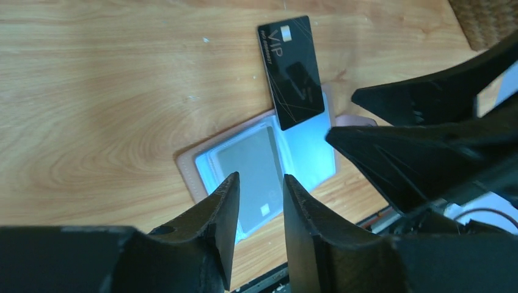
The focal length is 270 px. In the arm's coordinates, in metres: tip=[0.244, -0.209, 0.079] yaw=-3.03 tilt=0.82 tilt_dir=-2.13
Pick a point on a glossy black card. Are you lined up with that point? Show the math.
Glossy black card: at (284, 36)
Spot straight below the gripper: (216, 152)
Gap right in the image ≈ 0.064 m
Gap up in the image ≈ 0.087 m
Image right, in the arm's axes = (cos(yaw), sin(yaw)) = (cos(-3.03), sin(-3.03)) = (-0.994, -0.111)
Image up, in the arm's axes = (-sin(yaw), cos(yaw)) = (0.111, -0.994)
Move = gap right * image right + gap up * image up = 0.064 * (-0.994, -0.111) + 0.087 * (0.111, -0.994) = (-0.054, -0.094) m
Target = tip + move = (0.244, -0.209) + (-0.054, -0.094) = (0.190, -0.303) m
Distance to move = sqrt((-0.054)^2 + (-0.094)^2) = 0.108 m
Lined up (within 0.02 m)? 0.108 >= 0.02, so no
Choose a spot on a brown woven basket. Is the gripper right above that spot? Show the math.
Brown woven basket: at (486, 16)
Spot straight below the gripper: (216, 152)
Gap right in the image ≈ 0.363 m
Gap up in the image ≈ 0.133 m
Image right, in the arm's axes = (cos(yaw), sin(yaw)) = (cos(-3.03), sin(-3.03)) = (-0.994, -0.111)
Image up, in the arm's axes = (-sin(yaw), cos(yaw)) = (0.111, -0.994)
Move = gap right * image right + gap up * image up = 0.363 * (-0.994, -0.111) + 0.133 * (0.111, -0.994) = (-0.346, -0.172) m
Target = tip + move = (0.244, -0.209) + (-0.346, -0.172) = (-0.102, -0.381) m
Distance to move = sqrt((-0.346)^2 + (-0.172)^2) = 0.386 m
Lined up (within 0.02 m)? 0.386 >= 0.02, so no
